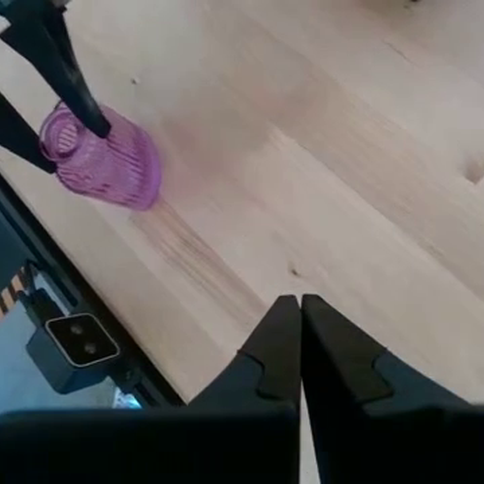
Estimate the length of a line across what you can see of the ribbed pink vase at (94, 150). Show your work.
Real span ≈ 8.5 cm
Edge pixels: (40, 135), (160, 169)
Apparent span = √((160 - 40)² + (169 - 135)²) = 125 px
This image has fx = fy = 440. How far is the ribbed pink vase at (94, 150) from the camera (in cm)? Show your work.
Distance from the camera = focal length × real span / apparent span = 440 × 8.5 / 125 = 29.9 cm
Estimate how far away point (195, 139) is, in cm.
31.9
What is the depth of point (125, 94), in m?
0.345
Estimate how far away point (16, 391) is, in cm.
136.8
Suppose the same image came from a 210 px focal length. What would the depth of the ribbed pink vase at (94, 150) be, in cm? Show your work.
Distance from the camera = focal length × real span / apparent span = 210 × 8.5 / 125 = 14.3 cm
